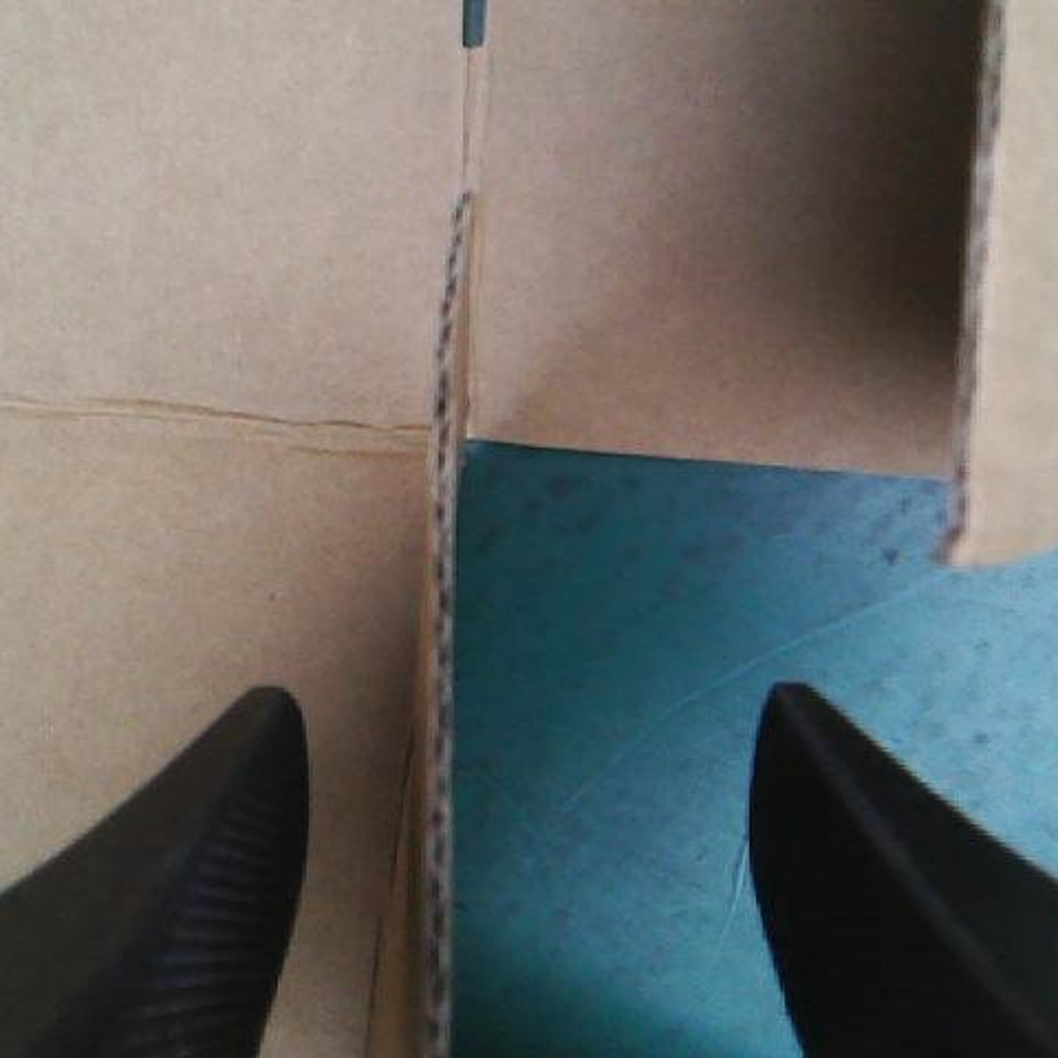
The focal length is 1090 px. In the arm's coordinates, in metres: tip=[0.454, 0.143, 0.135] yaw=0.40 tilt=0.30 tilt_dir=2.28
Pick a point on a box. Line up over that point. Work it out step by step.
Box: at (137, 353)
Going straight down, the gripper lands at: (549, 643)
Offset right in the picture: about -0.070 m
Offset up in the picture: about 0.046 m
Picture right, in the arm's axes = (cos(yaw), sin(yaw)) = (cos(0.40), sin(0.40)) = (0.921, 0.389)
Picture up, in the arm's axes = (-sin(yaw), cos(yaw)) = (-0.389, 0.921)
Move = offset right * picture right + offset up * picture up = -0.070 * (0.921, 0.389) + 0.046 * (-0.389, 0.921) = (-0.082, 0.015) m
Goal = tip + move = (0.454, 0.143) + (-0.082, 0.015) = (0.372, 0.158) m
Distance to move = sqrt((-0.082)^2 + 0.015^2) = 0.083 m
Lined up before moving (within 0.02 m)? 0.083 >= 0.02, so no
